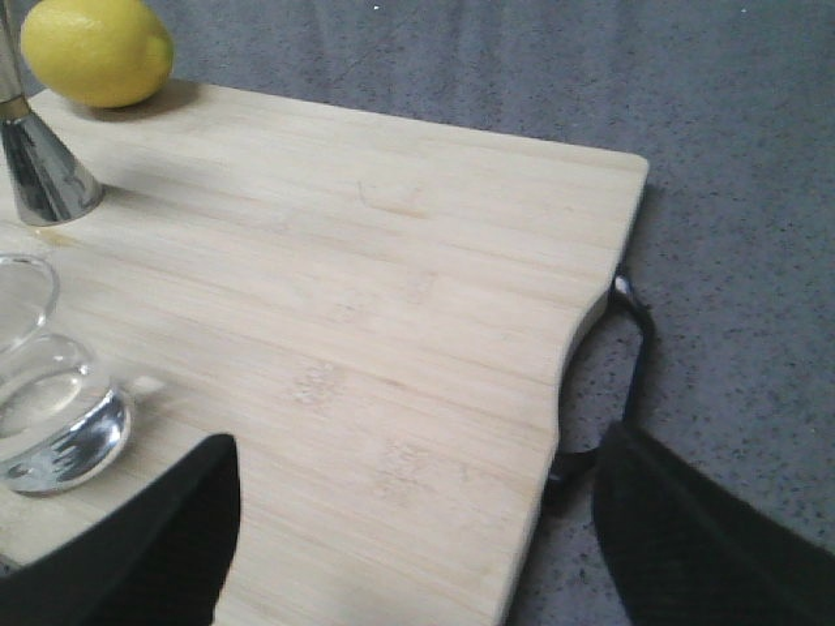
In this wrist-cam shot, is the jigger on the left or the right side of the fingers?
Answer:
left
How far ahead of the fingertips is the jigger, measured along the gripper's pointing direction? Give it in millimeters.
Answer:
206 mm
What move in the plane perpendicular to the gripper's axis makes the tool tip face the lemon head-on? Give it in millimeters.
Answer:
169 mm left, 73 mm up
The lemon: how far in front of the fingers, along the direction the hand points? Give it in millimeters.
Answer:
277 mm
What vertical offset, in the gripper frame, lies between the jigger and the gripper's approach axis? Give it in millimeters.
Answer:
13 mm up
